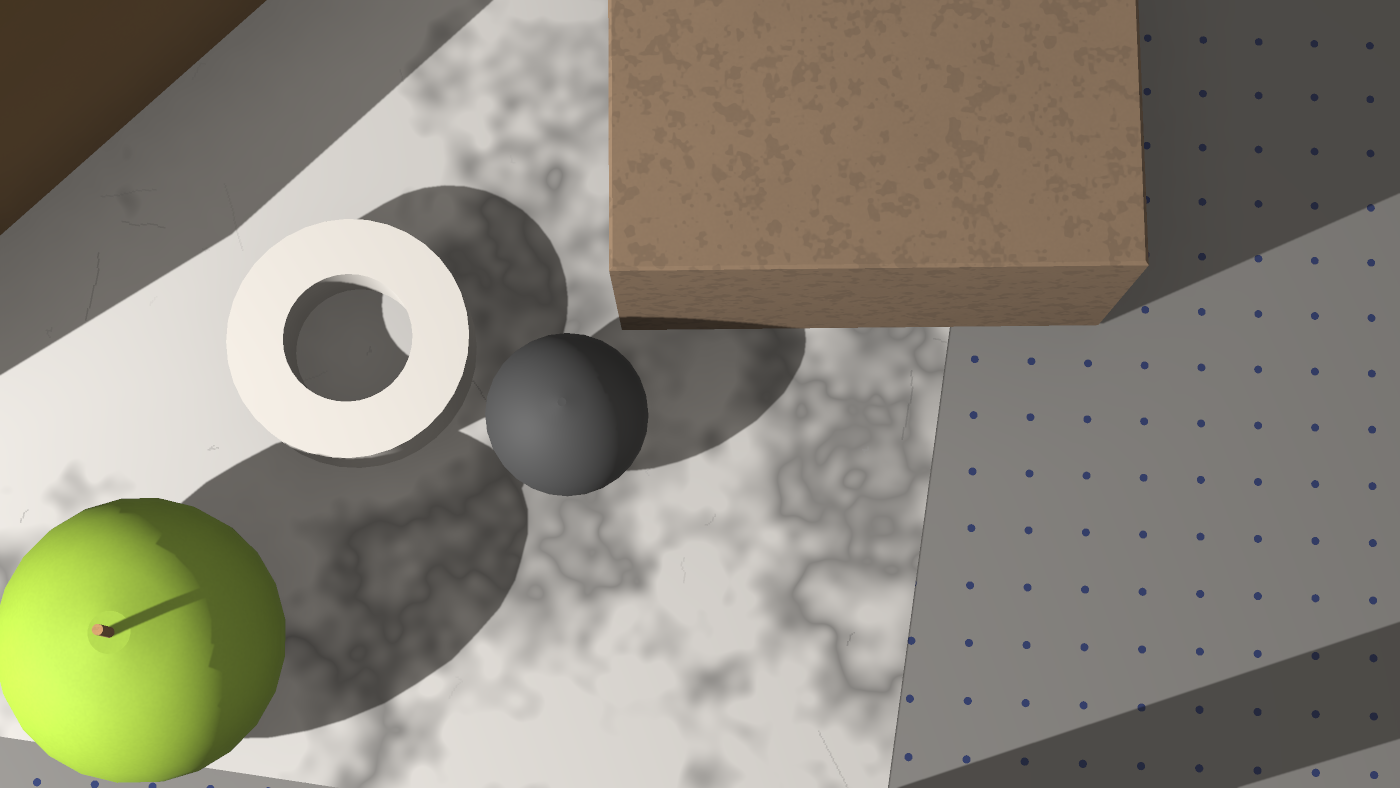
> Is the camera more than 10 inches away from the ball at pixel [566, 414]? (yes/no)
yes
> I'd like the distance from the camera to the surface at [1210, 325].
24.0 inches
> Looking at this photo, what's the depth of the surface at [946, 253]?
21.1 inches
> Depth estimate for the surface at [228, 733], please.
21.8 inches
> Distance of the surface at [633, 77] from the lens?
21.4 inches
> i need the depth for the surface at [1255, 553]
23.6 inches
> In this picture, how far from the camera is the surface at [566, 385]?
22.3 inches
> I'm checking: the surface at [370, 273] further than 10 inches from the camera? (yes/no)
yes
